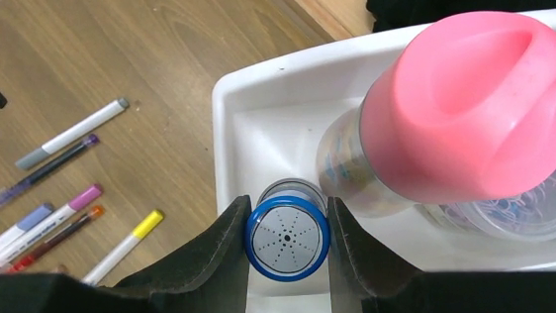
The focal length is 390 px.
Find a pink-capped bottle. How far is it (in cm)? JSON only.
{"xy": [466, 122], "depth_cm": 7.5}
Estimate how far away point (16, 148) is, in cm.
39.5
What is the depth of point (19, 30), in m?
0.415
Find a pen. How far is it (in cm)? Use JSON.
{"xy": [4, 196], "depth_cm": 37.9}
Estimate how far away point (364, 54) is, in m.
0.157
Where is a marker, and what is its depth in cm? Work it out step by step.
Pixel: (119, 105)
Opposite edges: (18, 167), (126, 101)
Span in the image = √((126 - 18)² + (167 - 101)²) = 127 px
True span ≈ 12.5 cm
Distance from the camera = focal length × true span / span in the image = 390 × 12.5 / 127 = 38.4 cm
